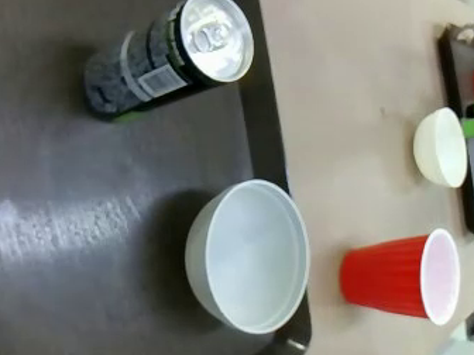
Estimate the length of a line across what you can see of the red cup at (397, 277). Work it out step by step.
Real span ~ 12.9 cm
Opposite edges: (340, 277), (459, 277)
Span in pixels = 459 - 340 = 119 px
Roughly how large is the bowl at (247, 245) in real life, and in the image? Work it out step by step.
Real span ~ 12.0 cm
Opposite edges: (230, 188), (266, 333)
Span in pixels = sqrt((266 - 230)**2 + (333 - 188)**2) = 149 px
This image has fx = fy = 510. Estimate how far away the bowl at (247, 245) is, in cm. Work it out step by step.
Depth = focal length * real span / span in pixels = 510 * 12.0 / 149 = 41.1 cm
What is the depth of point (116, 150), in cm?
35.9
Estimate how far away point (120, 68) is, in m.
0.299
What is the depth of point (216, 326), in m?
0.423
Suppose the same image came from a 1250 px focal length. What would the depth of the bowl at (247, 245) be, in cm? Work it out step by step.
Depth = focal length * real span / span in pixels = 1250 * 12.0 / 149 = 100.7 cm
